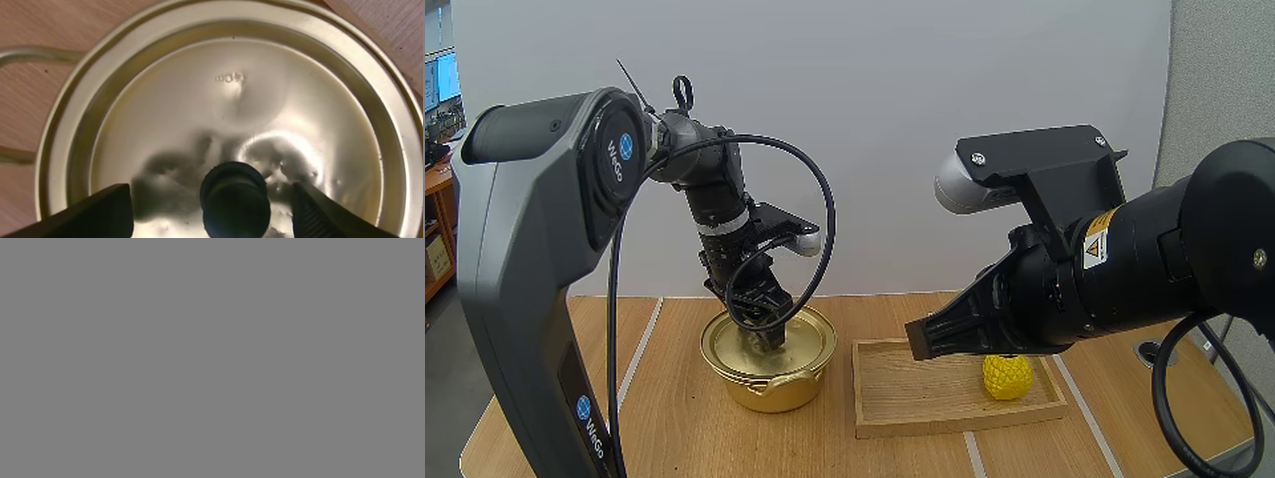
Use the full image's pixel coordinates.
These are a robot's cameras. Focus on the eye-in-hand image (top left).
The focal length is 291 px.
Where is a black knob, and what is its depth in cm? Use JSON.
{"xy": [235, 203], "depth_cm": 10.7}
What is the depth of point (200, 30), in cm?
12.2
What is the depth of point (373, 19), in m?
0.184
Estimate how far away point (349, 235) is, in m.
0.078
